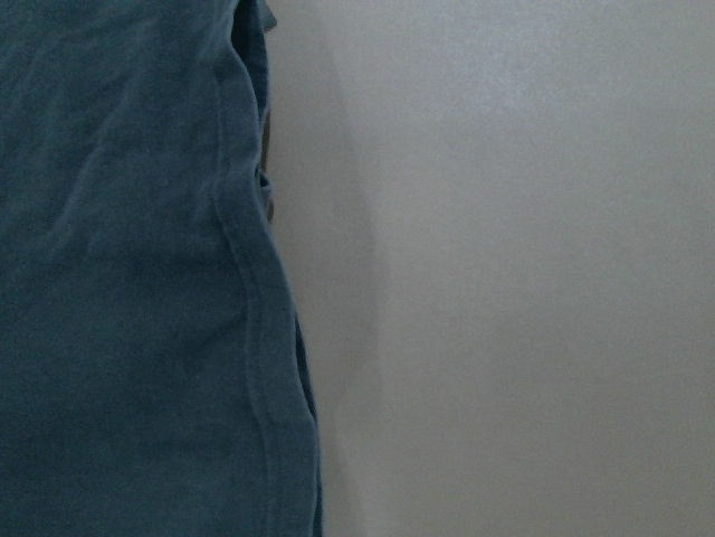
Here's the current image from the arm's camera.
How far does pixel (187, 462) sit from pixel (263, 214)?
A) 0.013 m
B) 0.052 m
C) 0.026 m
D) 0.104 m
D)
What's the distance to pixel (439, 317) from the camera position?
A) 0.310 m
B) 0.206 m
B)
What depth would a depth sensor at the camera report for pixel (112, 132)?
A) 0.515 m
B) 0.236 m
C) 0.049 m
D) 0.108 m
B)
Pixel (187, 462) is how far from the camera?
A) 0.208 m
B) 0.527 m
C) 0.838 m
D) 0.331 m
A)
